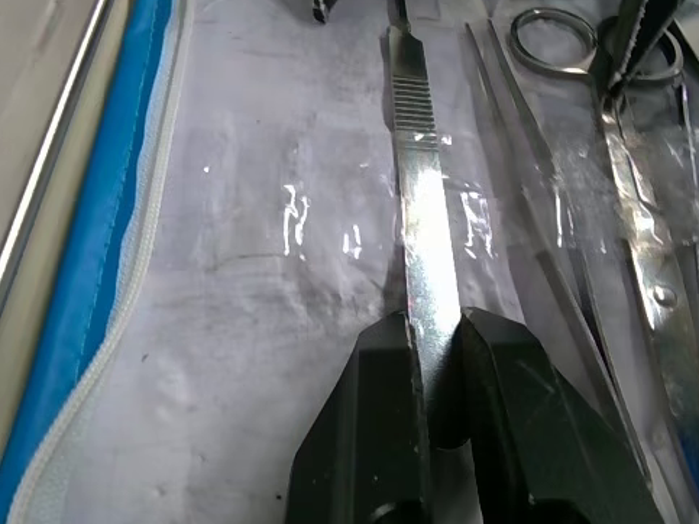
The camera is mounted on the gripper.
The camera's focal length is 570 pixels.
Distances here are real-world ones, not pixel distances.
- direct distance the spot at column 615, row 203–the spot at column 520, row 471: 7.7 centimeters
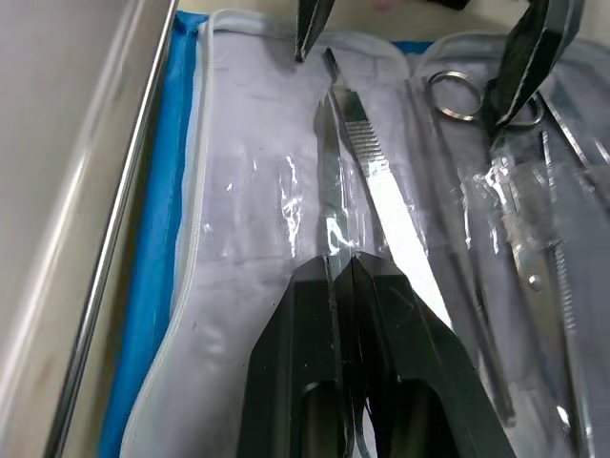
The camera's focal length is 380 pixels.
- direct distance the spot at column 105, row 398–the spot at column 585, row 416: 11.7 centimeters
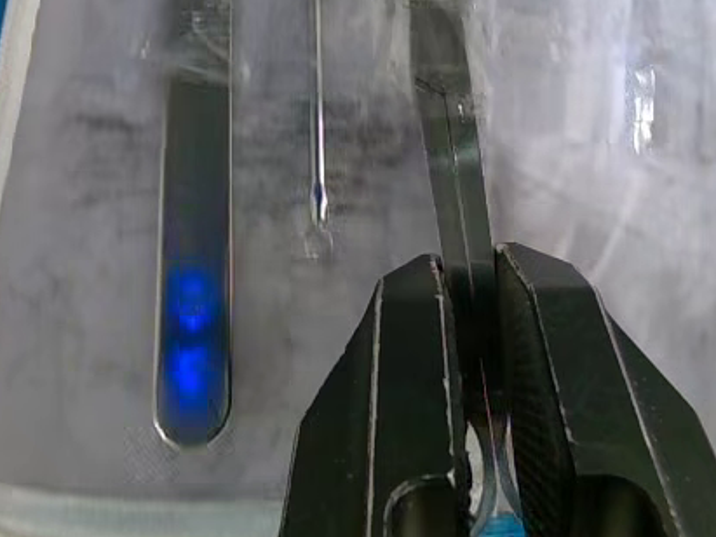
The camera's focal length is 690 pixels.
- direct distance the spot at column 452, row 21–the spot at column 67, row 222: 7.1 centimeters
